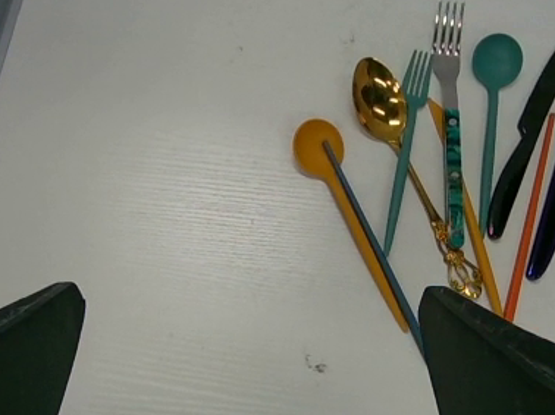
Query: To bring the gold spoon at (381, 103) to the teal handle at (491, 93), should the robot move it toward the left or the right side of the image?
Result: Right
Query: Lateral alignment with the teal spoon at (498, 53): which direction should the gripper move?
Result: Right
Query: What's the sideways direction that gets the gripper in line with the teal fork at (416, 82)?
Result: Right
